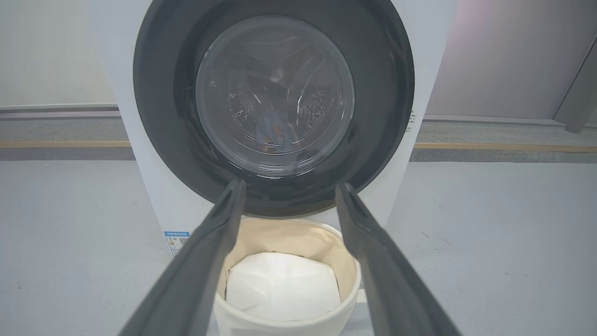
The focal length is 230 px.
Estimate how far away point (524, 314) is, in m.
0.567
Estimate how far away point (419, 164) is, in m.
1.225
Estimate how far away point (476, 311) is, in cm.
57.3
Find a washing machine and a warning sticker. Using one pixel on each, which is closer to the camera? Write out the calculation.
Washing machine: pixel (272, 89), depth ≈ 43.5 cm
Warning sticker: pixel (177, 238), depth ≈ 58.6 cm
Comparison: 43.5 < 58.6
Answer: washing machine
